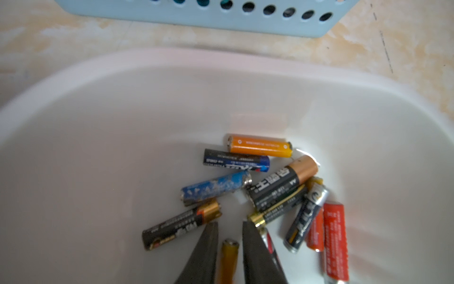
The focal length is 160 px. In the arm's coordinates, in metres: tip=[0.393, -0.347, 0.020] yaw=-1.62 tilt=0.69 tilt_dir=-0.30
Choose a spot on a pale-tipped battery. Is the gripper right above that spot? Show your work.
Pale-tipped battery: at (215, 187)
Going straight down, the gripper lands at: (227, 226)
Offset right in the image ~ -0.009 m
Offset up in the image ~ 0.024 m
Image right, in the arm's axes = (cos(yaw), sin(yaw)) = (cos(-1.62), sin(-1.62)) = (-0.049, -0.999)
Image up, in the arm's axes = (-sin(yaw), cos(yaw)) = (0.999, -0.049)
Move = offset right * image right + offset up * image up = -0.009 * (-0.049, -0.999) + 0.024 * (0.999, -0.049) = (0.024, 0.008) m
New position = tip + move = (0.393, -0.347) + (0.024, 0.008) = (0.417, -0.339) m
Distance to move = sqrt(0.024**2 + 0.008**2) = 0.025 m
Lined up (within 0.02 m)? 0.025 >= 0.02, so no
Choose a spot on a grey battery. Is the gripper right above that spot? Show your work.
Grey battery: at (245, 162)
Going straight down, the gripper lands at: (227, 226)
Offset right in the image ~ 0.010 m
Offset up in the image ~ 0.038 m
Image right, in the arm's axes = (cos(yaw), sin(yaw)) = (cos(-1.62), sin(-1.62)) = (-0.049, -0.999)
Image up, in the arm's axes = (-sin(yaw), cos(yaw)) = (0.999, -0.049)
Move = offset right * image right + offset up * image up = 0.010 * (-0.049, -0.999) + 0.038 * (0.999, -0.049) = (0.037, -0.012) m
New position = tip + move = (0.393, -0.347) + (0.037, -0.012) = (0.430, -0.359) m
Distance to move = sqrt(0.037**2 + (-0.012)**2) = 0.039 m
Lined up (within 0.02 m)? 0.039 >= 0.02, so no
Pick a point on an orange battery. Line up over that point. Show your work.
Orange battery: at (242, 144)
Going straight down, the gripper lands at: (227, 226)
Offset right in the image ~ 0.008 m
Offset up in the image ~ 0.048 m
Image right, in the arm's axes = (cos(yaw), sin(yaw)) = (cos(-1.62), sin(-1.62)) = (-0.049, -0.999)
Image up, in the arm's axes = (-sin(yaw), cos(yaw)) = (0.999, -0.049)
Move = offset right * image right + offset up * image up = 0.008 * (-0.049, -0.999) + 0.048 * (0.999, -0.049) = (0.048, -0.010) m
New position = tip + move = (0.393, -0.347) + (0.048, -0.010) = (0.441, -0.357) m
Distance to move = sqrt(0.048**2 + (-0.010)**2) = 0.049 m
Lined up already (within 0.02 m)? 0.049 >= 0.02, so no
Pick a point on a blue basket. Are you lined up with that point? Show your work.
Blue basket: at (300, 18)
Going straight down, the gripper lands at: (227, 226)
Offset right in the image ~ 0.049 m
Offset up in the image ~ 0.134 m
Image right, in the arm's axes = (cos(yaw), sin(yaw)) = (cos(-1.62), sin(-1.62)) = (-0.049, -0.999)
Image up, in the arm's axes = (-sin(yaw), cos(yaw)) = (0.999, -0.049)
Move = offset right * image right + offset up * image up = 0.049 * (-0.049, -0.999) + 0.134 * (0.999, -0.049) = (0.131, -0.056) m
New position = tip + move = (0.393, -0.347) + (0.131, -0.056) = (0.524, -0.403) m
Distance to move = sqrt(0.131**2 + (-0.056)**2) = 0.142 m
Lined up (within 0.02 m)? 0.142 >= 0.02, so no
